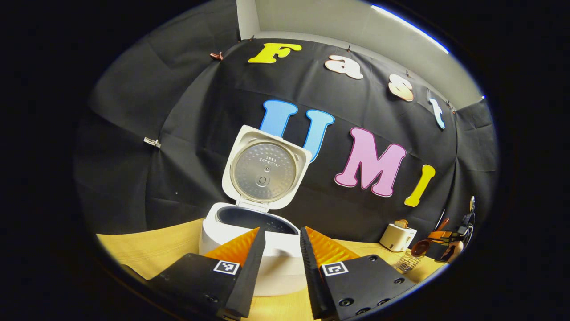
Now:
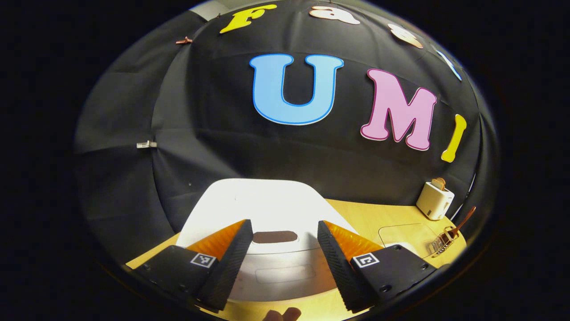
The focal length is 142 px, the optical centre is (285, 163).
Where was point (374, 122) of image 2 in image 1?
[347, 172]
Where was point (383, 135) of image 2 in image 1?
[352, 183]
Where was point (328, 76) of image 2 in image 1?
[319, 131]
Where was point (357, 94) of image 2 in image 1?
[339, 147]
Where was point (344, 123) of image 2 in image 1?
[324, 170]
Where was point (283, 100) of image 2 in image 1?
hidden
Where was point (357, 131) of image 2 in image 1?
[332, 178]
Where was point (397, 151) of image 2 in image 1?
[364, 197]
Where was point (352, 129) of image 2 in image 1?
[329, 175]
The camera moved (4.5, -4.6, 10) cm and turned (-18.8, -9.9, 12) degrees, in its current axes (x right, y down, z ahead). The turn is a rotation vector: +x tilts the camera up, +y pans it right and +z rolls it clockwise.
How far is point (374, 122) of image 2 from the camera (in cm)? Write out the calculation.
Match in image 1: (347, 172)
Lens distortion: too large to triangulate
Depth by eye: about 41.3 cm
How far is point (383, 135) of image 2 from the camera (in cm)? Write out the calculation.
Match in image 1: (352, 183)
Lens distortion: too large to triangulate
Depth by eye: about 42.5 cm
